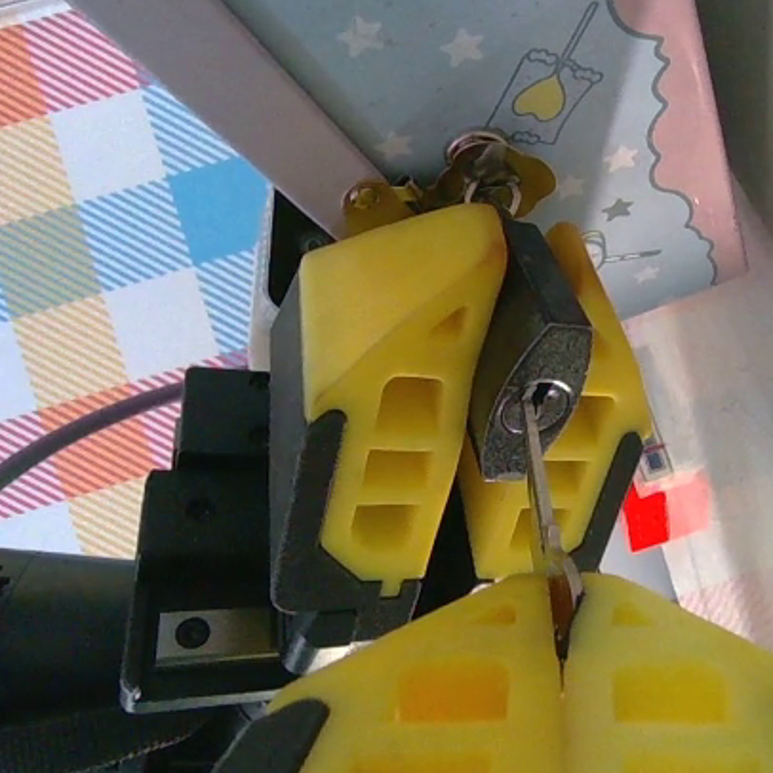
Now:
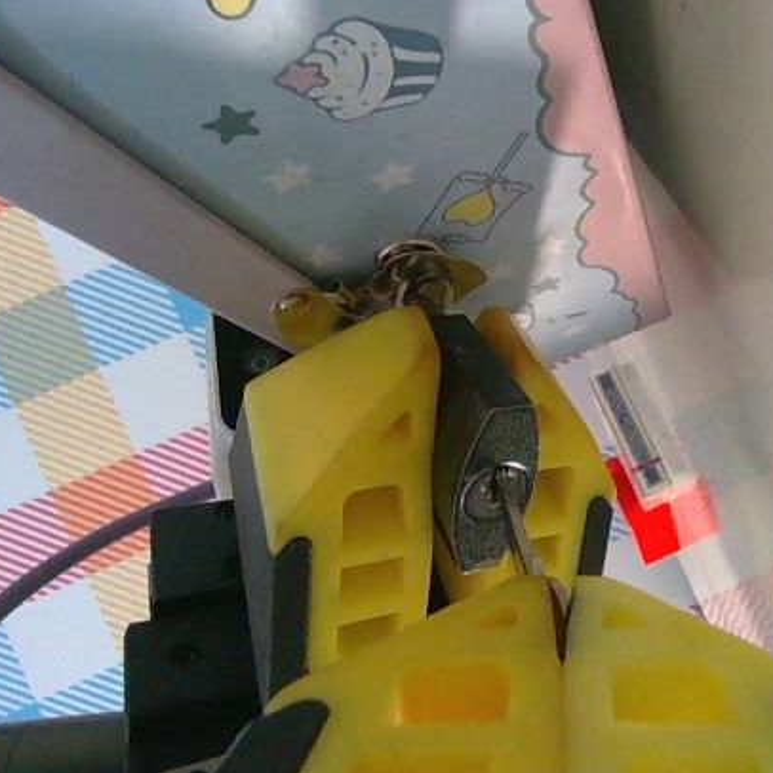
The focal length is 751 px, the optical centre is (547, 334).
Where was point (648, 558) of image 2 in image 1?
[635, 546]
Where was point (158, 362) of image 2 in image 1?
[163, 294]
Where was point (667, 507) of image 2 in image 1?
[662, 496]
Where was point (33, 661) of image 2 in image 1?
hidden
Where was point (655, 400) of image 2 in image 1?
[674, 384]
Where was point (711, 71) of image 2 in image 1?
out of view
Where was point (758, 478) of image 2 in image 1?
out of view
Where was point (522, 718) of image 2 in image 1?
on the gripper
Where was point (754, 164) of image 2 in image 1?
out of view
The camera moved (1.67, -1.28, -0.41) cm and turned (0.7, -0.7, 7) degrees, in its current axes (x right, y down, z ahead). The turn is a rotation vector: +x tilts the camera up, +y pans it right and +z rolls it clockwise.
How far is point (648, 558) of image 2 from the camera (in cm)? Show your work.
Match in image 1: (635, 546)
Lens distortion: small
Corrected for the turn = (635, 546) rotated by (-0.7, 0.7, -7) degrees = (671, 543)
Disparity in x = 671 − 648 = 23 px
Pixels from centre = 671 − 547 = 124 px
Depth = (focal length × move right − pixels from centre × move ahead) ÷ disparity = (751 × 1.67 − 124 × (-0.41)) ÷ 23 = (1254.17 − (-50.84)) ÷ 23 = 1305.01 ÷ 23 = 56.7 cm
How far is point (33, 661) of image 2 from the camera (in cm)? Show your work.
Match in image 1: hidden, so can't triangulate
Depth by eye ≈ 69.0 cm
